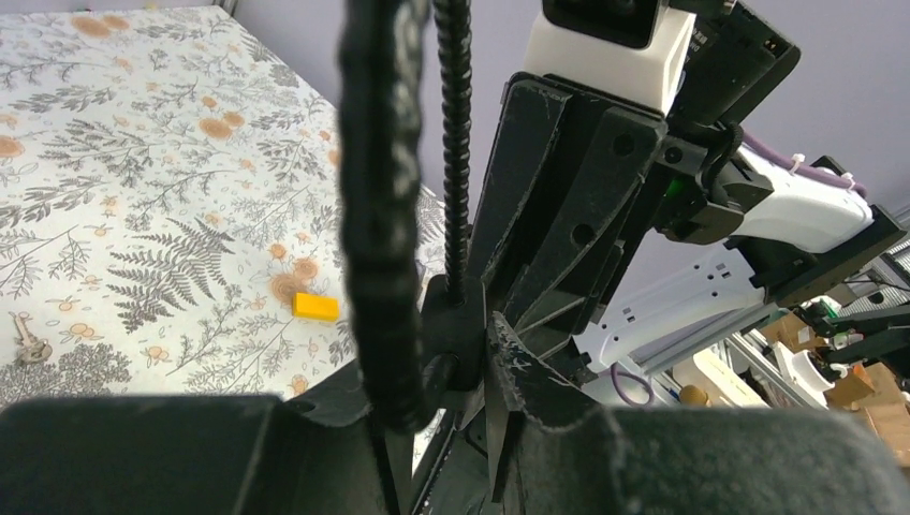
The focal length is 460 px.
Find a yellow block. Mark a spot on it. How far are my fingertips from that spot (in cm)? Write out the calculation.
Where the fingertips would meet: pixel (450, 320), depth ≈ 14.9 cm
Yellow block: pixel (313, 306), depth ≈ 52.5 cm
Ahead = object depth - fingertip depth = 52.5 - 14.9 = 37.6 cm
Right of the fingertips ≈ -16.1 cm
Down from the fingertips ≈ 3.1 cm
Total distance = √(ahead² + right² + down²) = √(37.6² + (-16.1)² + 3.1²) = 41.0 cm
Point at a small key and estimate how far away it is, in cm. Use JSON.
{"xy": [35, 351], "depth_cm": 36.3}
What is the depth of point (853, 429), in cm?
3.3
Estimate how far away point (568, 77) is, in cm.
17.1
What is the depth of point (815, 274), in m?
0.423
